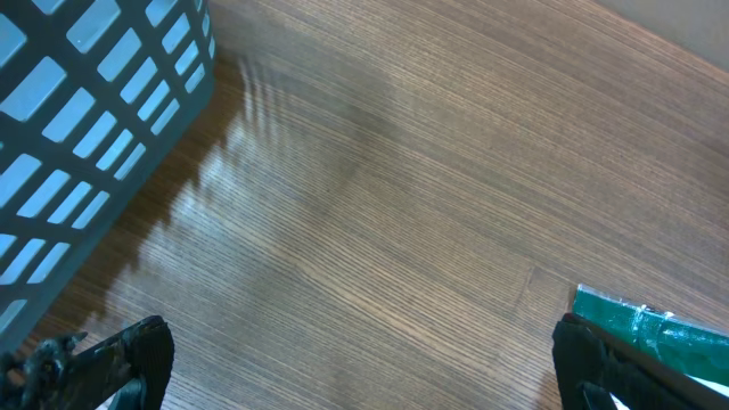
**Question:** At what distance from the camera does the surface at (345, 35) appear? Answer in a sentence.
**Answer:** The range from the camera to the surface at (345, 35) is 334 millimeters.

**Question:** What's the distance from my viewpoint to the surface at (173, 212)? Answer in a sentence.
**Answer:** Looking through the camera, the surface at (173, 212) is about 278 millimeters away.

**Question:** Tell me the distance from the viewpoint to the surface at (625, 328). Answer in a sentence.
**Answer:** From where the picture was taken, the surface at (625, 328) is about 289 millimeters away.

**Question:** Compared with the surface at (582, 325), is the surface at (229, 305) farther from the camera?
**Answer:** yes

